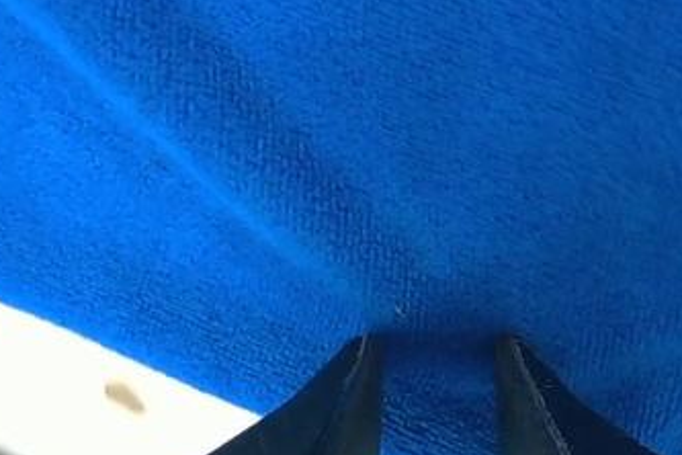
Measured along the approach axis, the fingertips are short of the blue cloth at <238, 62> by 2.2 centimetres.
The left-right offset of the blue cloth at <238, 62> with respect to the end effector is 3.1 centimetres to the left.
